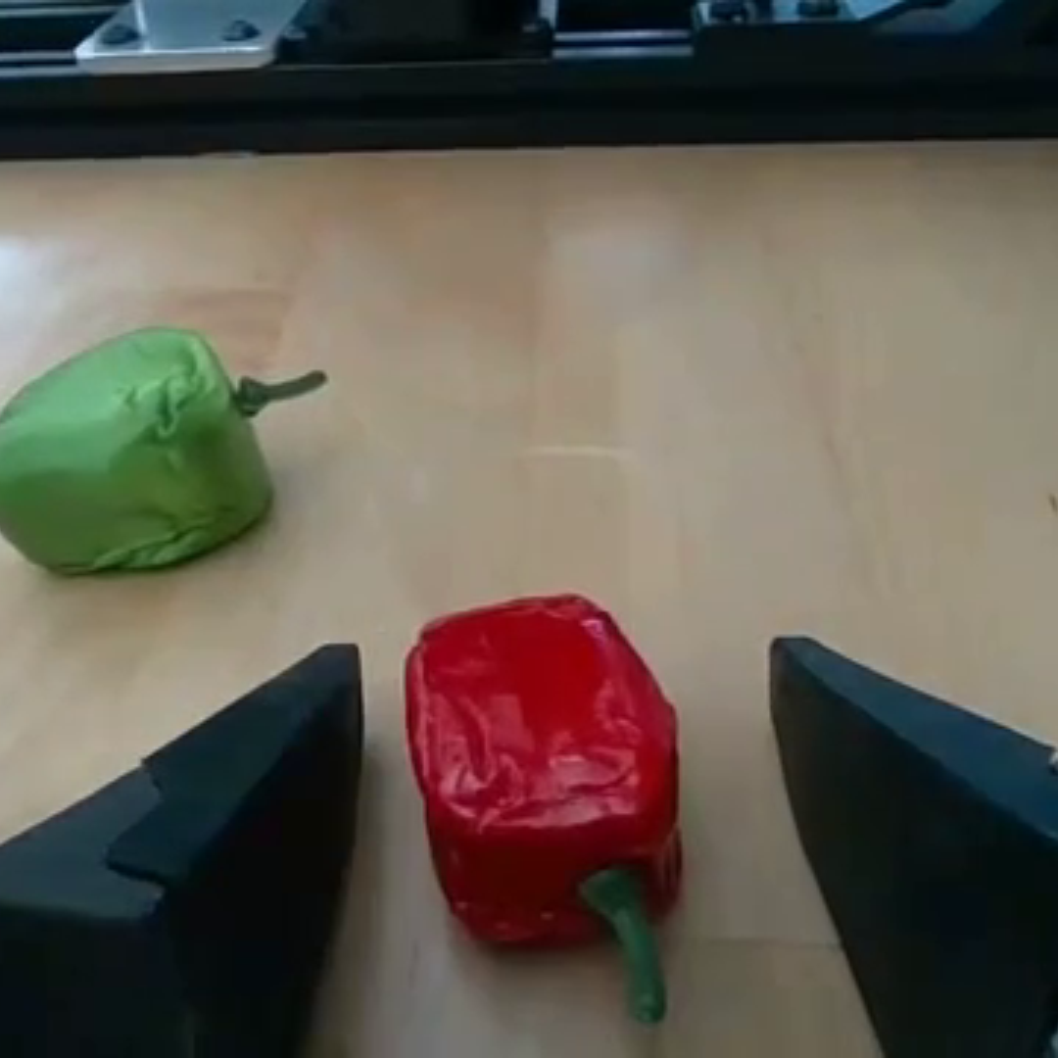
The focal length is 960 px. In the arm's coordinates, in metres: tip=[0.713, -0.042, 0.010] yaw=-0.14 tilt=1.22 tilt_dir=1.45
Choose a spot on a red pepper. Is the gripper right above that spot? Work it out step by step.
Red pepper: at (542, 762)
Going straight down, the gripper lands at: (566, 706)
Offset right in the picture ≈ -0.003 m
Offset up in the picture ≈ -0.019 m
Picture right, in the arm's axes = (cos(yaw), sin(yaw)) = (cos(-0.14), sin(-0.14)) = (0.990, -0.140)
Picture up, in the arm's axes = (-sin(yaw), cos(yaw)) = (0.140, 0.990)
Move = offset right × picture right + offset up × picture up = -0.003 × (0.990, -0.140) + (-0.019) × (0.140, 0.990) = (-0.006, -0.018) m
Target = tip + move = (0.713, -0.042) + (-0.006, -0.018) = (0.707, -0.060) m
Length of the move = √((-0.006)² + (-0.018)²) = 0.019 m
Lined up (within 0.02 m)? 0.019 < 0.02, so yes
